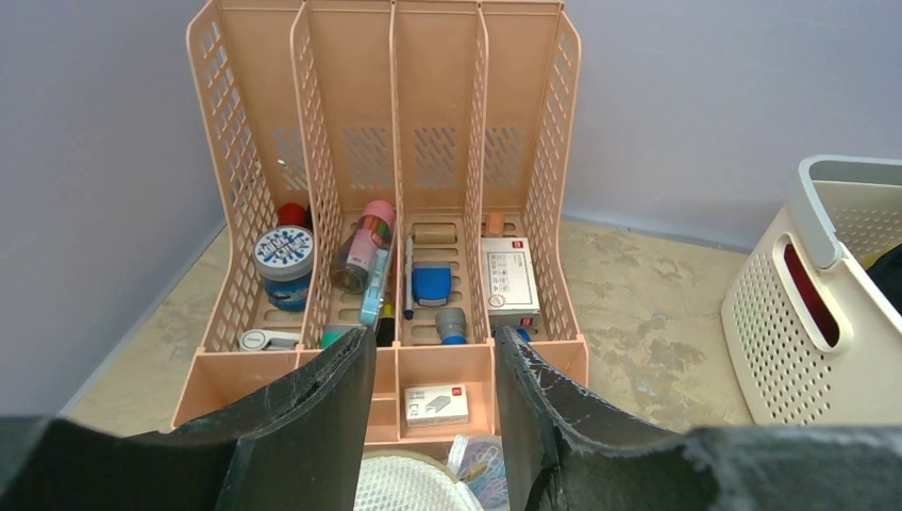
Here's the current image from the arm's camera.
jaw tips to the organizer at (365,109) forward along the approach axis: 37 cm.
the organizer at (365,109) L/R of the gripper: Left.
